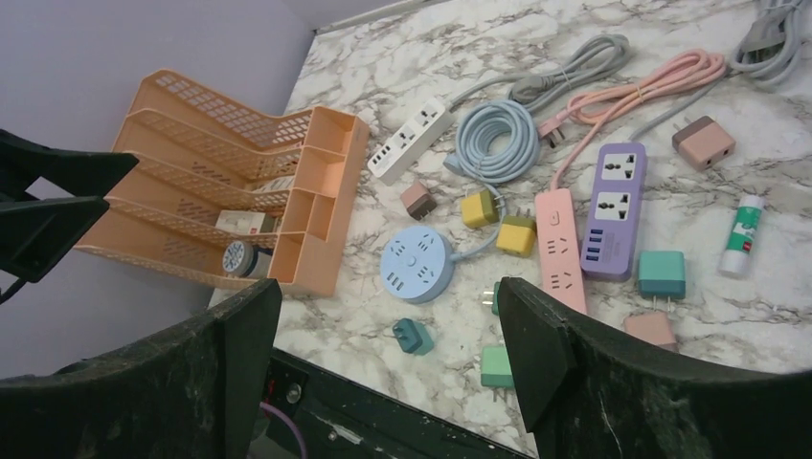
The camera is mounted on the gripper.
Q: If the image were wrongly displayed as its mirror image, which way would one look from the dark teal plug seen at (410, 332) to find the pink power strip, right or left?
A: Left
Q: If the dark teal plug and the pink power strip traded places in a tray, with the pink power strip moving to where the dark teal plug is, which way in the image would the pink power strip move, right or left?
A: Left
